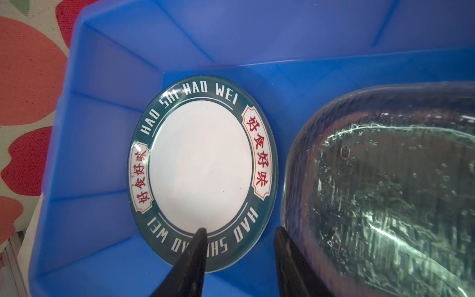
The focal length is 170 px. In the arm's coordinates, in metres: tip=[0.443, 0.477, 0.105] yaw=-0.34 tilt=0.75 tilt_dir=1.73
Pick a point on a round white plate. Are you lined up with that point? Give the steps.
Round white plate: pixel (200, 167)
Going straight down, the gripper lands at: (263, 214)
Gap right in the image ~ -0.073 m
Gap up in the image ~ 0.039 m
Image right, in the arm's axes = (cos(yaw), sin(yaw)) = (cos(-0.34), sin(-0.34)) = (0.943, -0.333)
Image up, in the arm's axes = (-sin(yaw), cos(yaw)) = (0.333, 0.943)
Move = gap right * image right + gap up * image up = -0.073 * (0.943, -0.333) + 0.039 * (0.333, 0.943) = (-0.056, 0.061) m
Goal = tip + move = (0.443, 0.477) + (-0.056, 0.061) = (0.387, 0.538) m
Distance to move = sqrt((-0.056)**2 + 0.061**2) = 0.083 m
Lined up (within 0.02 m)? 0.083 >= 0.02, so no
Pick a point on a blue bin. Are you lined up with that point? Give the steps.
Blue bin: pixel (89, 154)
Going straight down, the gripper lands at: (263, 214)
Gap right in the image ~ -0.171 m
Gap up in the image ~ 0.052 m
Image right, in the arm's axes = (cos(yaw), sin(yaw)) = (cos(-0.34), sin(-0.34)) = (0.943, -0.333)
Image up, in the arm's axes = (-sin(yaw), cos(yaw)) = (0.333, 0.943)
Move = gap right * image right + gap up * image up = -0.171 * (0.943, -0.333) + 0.052 * (0.333, 0.943) = (-0.144, 0.106) m
Goal = tip + move = (0.443, 0.477) + (-0.144, 0.106) = (0.299, 0.583) m
Distance to move = sqrt((-0.144)**2 + 0.106**2) = 0.179 m
Lined up (within 0.02 m)? 0.179 >= 0.02, so no
